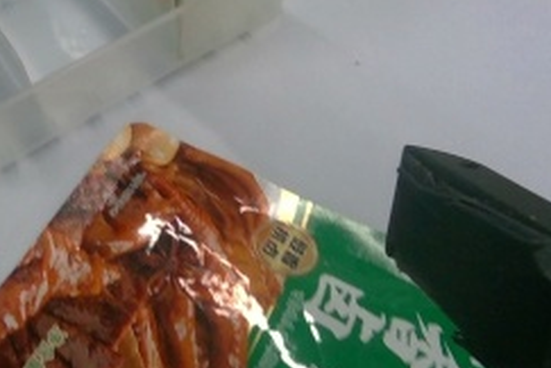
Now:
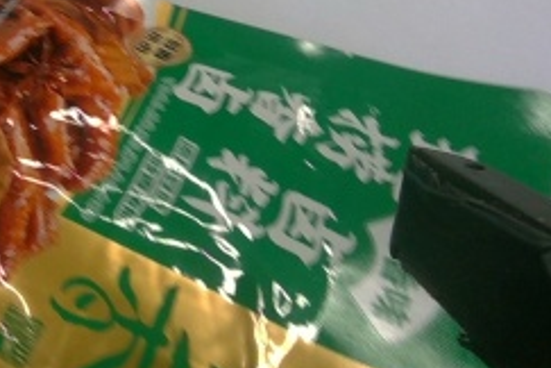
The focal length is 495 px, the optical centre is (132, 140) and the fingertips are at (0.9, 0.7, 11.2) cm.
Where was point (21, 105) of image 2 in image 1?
[151, 304]
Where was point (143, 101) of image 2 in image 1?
[273, 316]
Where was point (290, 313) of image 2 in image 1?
out of view
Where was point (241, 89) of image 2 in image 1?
[373, 313]
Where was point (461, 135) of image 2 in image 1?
out of view
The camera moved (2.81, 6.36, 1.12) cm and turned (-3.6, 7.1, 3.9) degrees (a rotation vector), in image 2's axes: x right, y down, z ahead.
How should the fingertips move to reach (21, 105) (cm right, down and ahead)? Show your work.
Same point in image 1: (151, 304)
Lens distortion: small
With the camera's turn undone = (151, 304) rotated by (3.6, -7.1, -3.9) degrees = (100, 271)
Disparity in y = 271 − 105 = 166 px
Pixels from centre = 271 − 140 = 131 px
Depth = (focal length × move down − pixels from centre × move ahead) ÷ disparity = (495 × 6.36 − 131 × 1.12) ÷ 166 = (3148.2 − 146.72) ÷ 166 = 3001.48 ÷ 166 = 18.1 cm
Right of the camera = (x − centre x) × depth ÷ focal length = (21 − 132) × 18.1 ÷ 495 = -4.1 cm
Down from the camera = (y − centre y) × depth ÷ focal length = (105 − 140) × 18.1 ÷ 495 = -1.3 cm
From the fingertips = (right, down, depth) − fingertips = (-4.1, -1.3, 18.1) − (0.9, 0.7, 11.2) = (-5.0, -2.0, 6.9) cm
Would the fingertips close on that exact spot? no
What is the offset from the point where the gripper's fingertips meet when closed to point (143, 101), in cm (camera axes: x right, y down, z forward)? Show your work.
Same point in image 1: (273, 316)
Lens distortion: small
With the camera's turn undone = (273, 316) rotated by (3.6, -7.1, -3.9) degrees = (217, 270)
Disparity in y = 270 − 101 = 169 px
Pixels from centre = 270 − 140 = 130 px
Depth = (focal length × move down − pixels from centre × move ahead) ÷ disparity = (495 × 6.36 − 130 × 1.12) ÷ 169 = (3148.2 − 145.6) ÷ 169 = 3002.6 ÷ 169 = 17.8 cm
Right of the camera = (x − centre x) × depth ÷ focal length = (143 − 132) × 17.8 ÷ 495 = 0.4 cm
Down from the camera = (y − centre y) × depth ÷ focal length = (101 − 140) × 17.8 ÷ 495 = -1.4 cm
From the fingertips = (right, down, depth) − fingertips = (0.4, -1.4, 17.8) − (0.9, 0.7, 11.2) = (-0.5, -2.1, 6.6) cm
Would the fingertips close on that exact spot? no
